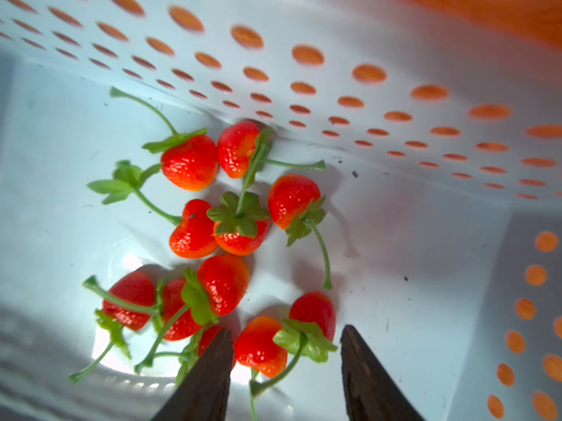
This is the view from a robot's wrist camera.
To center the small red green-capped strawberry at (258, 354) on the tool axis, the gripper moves 0.6 in to the left and 0.9 in down.
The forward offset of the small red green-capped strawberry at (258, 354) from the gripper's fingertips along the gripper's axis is 0.4 in.
